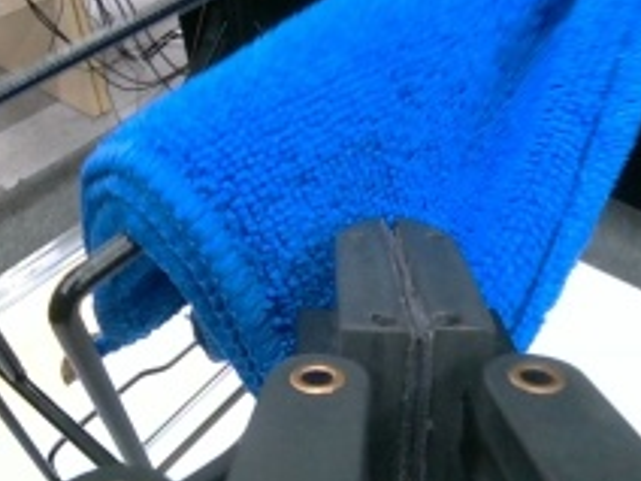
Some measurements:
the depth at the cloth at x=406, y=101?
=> 0.124 meters
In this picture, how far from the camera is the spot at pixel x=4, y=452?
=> 0.353 meters
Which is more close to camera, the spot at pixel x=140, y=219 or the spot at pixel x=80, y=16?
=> the spot at pixel x=140, y=219
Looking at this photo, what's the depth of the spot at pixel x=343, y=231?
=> 0.105 meters
